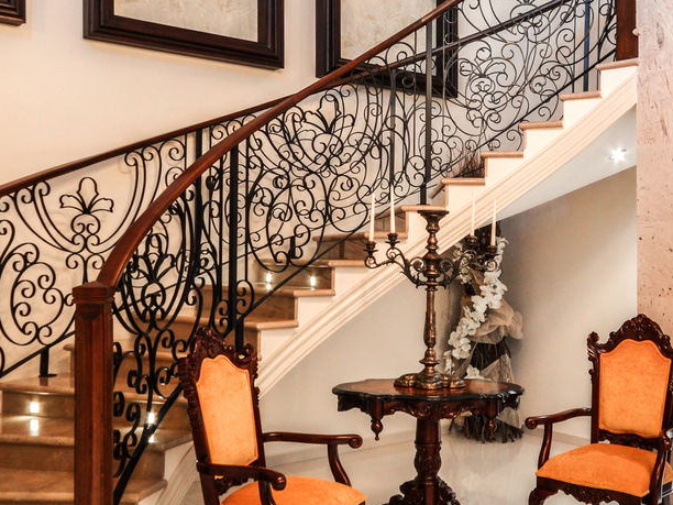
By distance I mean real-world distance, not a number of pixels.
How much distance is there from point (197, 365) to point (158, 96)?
249 centimetres

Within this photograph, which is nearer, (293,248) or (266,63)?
(293,248)

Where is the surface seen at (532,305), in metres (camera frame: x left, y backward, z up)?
(-1.58, -7.30, -0.41)

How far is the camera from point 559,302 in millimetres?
7071

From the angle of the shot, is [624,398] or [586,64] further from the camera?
[586,64]

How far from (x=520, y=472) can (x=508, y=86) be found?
268 cm

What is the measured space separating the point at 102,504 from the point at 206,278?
2509mm

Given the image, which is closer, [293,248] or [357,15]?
[293,248]

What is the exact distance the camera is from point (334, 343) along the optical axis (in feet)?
22.4

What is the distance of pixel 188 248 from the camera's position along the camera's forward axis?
19.4ft

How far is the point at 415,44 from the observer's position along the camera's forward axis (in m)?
6.90

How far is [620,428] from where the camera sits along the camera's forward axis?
14.6 ft

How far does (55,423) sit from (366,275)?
5.36 ft

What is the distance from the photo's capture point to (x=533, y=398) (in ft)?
24.1

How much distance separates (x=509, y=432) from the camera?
6.89 meters

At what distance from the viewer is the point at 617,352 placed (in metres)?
4.52

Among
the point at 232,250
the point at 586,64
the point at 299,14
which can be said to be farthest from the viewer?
the point at 299,14

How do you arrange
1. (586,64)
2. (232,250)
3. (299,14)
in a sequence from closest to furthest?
(232,250) < (586,64) < (299,14)

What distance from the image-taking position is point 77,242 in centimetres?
542

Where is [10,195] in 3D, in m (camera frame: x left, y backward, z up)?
(1.69, -5.08, 0.32)

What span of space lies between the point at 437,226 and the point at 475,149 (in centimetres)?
175

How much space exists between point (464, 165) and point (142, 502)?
276 centimetres

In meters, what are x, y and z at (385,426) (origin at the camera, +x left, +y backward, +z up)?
(-0.41, -7.39, -1.34)
